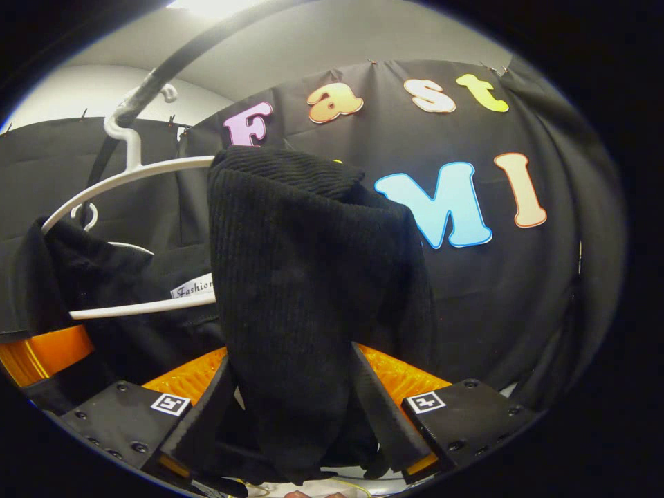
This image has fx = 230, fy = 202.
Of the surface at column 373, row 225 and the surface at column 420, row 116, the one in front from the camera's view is the surface at column 373, row 225.
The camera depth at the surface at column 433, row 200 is 24.9 in.
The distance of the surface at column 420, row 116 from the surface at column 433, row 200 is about 14.4 in.
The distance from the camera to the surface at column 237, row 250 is 3.7 in.
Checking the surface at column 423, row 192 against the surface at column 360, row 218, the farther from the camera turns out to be the surface at column 423, row 192.
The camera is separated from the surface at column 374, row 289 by 5.3 in.
